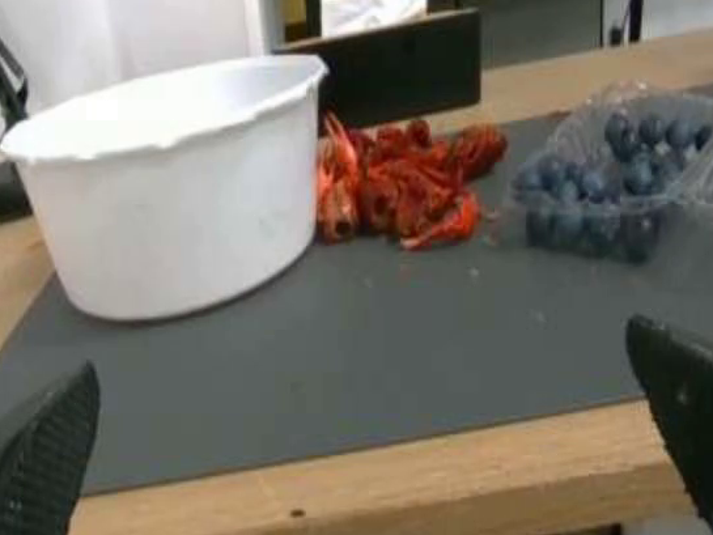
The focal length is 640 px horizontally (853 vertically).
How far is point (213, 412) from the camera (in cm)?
31.7
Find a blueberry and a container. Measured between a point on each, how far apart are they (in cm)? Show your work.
Blueberry: pixel (653, 130), depth ≈ 47.6 cm
Container: pixel (169, 182), depth ≈ 36.0 cm
Difference in the image plane ≈ 34.4 cm
Depth difference = 47.6 − 36.0 = 11.6 cm
Total distance = √(difference in the image plane² + depth difference²) = √(34.4² + 11.6²) = 36.3 cm
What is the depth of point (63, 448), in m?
0.100
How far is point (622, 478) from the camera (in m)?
0.246
